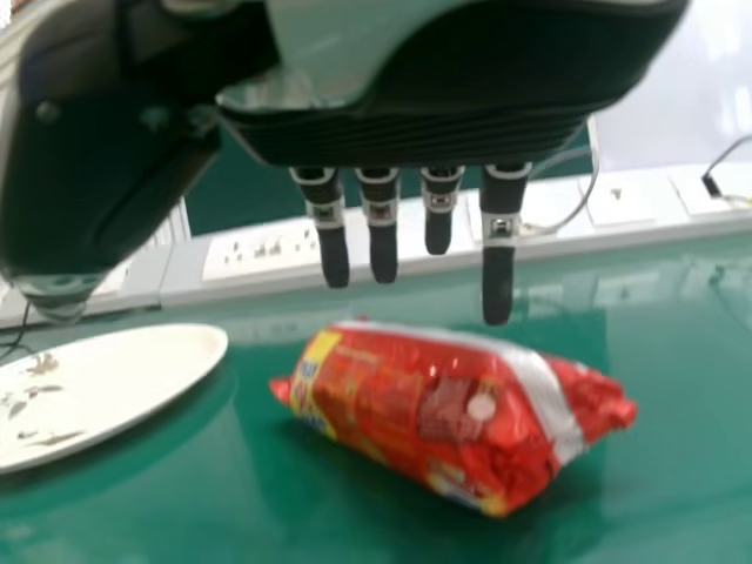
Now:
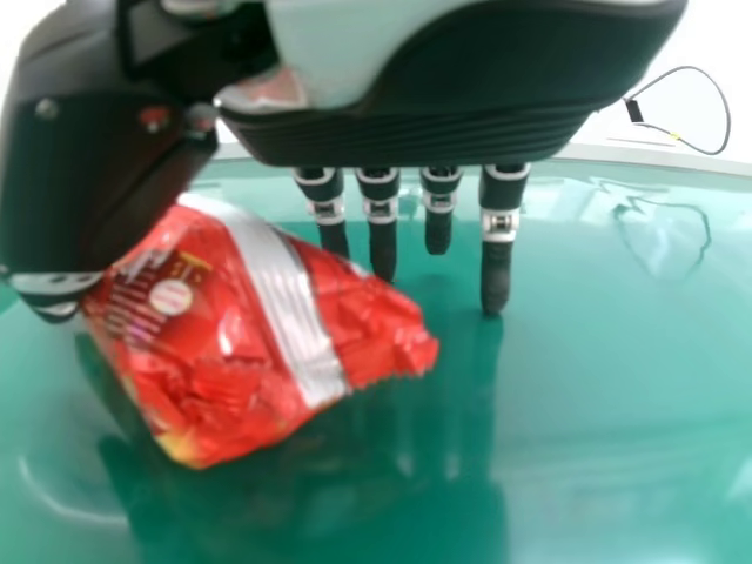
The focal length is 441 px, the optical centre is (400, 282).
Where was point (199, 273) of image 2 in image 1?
[495, 388]
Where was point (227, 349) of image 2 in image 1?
[524, 434]
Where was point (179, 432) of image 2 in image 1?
[493, 495]
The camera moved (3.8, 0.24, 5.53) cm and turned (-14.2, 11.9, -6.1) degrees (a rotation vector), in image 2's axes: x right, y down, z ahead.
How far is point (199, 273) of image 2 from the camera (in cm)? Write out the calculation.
In image 1: (495, 388)
Lens distortion: too large to triangulate
Depth by eye ≈ 8.2 cm
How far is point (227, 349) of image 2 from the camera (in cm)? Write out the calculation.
In image 1: (524, 434)
Lens distortion: too large to triangulate
Depth by eye ≈ 8.0 cm
